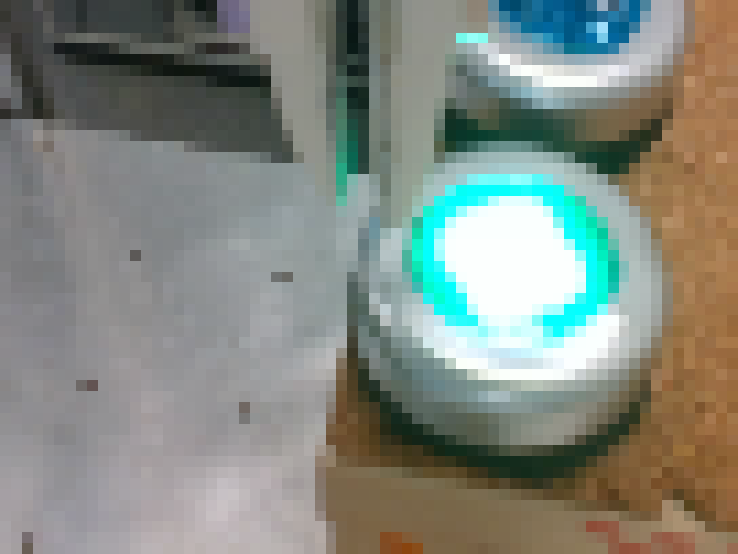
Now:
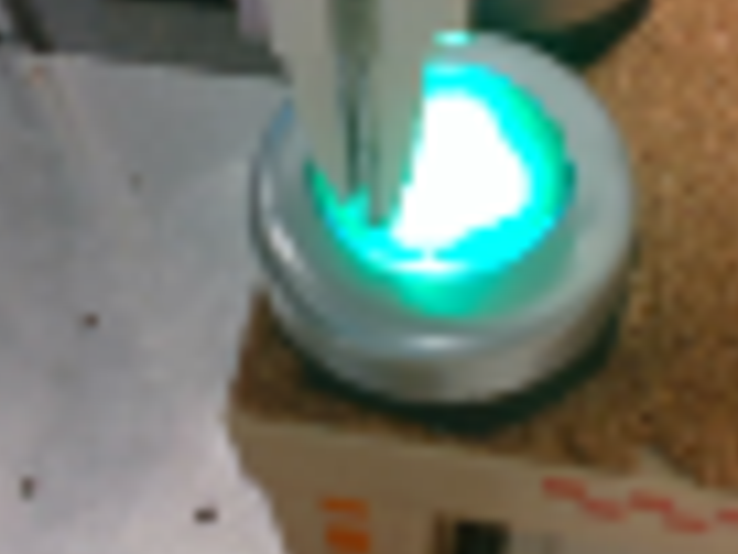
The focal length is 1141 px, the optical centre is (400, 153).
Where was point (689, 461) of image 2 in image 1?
[707, 508]
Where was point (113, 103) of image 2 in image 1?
[116, 175]
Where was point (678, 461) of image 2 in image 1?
[697, 508]
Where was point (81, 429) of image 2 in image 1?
[78, 489]
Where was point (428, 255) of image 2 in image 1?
[506, 329]
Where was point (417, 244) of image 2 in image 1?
[497, 320]
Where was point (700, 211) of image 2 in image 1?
[710, 301]
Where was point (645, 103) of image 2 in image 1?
[663, 208]
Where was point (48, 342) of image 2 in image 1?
[48, 403]
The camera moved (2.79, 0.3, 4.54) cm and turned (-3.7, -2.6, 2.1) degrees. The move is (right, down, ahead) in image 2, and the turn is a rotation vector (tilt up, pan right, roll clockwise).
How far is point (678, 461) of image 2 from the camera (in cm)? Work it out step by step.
Same point in image 1: (697, 508)
Lens distortion: small
With the camera's turn undone = (697, 508) rotated by (3.7, 2.6, -2.1) degrees = (759, 421)
Disparity in x = 759 − 678 = 81 px
Pixels from centre = 759 − 400 = 359 px
Depth = (focal length × move right − pixels from centre × move ahead) / disparity = (1141 × 2.79 − 359 × 4.54) / 81 = (3183.39 − 1629.86) / 81 = 1553.53 / 81 = 19.2 cm
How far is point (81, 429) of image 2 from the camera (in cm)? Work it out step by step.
Same point in image 1: (78, 489)
Lens distortion: small
With the camera's turn undone = (78, 489) rotated by (3.7, 2.6, -2.1) degrees = (149, 417)
Disparity in x = 149 − 81 = 68 px
Pixels from centre = 149 − 400 = -251 px
Depth = (focal length × move right − pixels from centre × move ahead) / disparity = (1141 × 2.79 − (-251) × 4.54) / 68 = (3183.39 − (-1139.54)) / 68 = 4322.93 / 68 = 63.6 cm
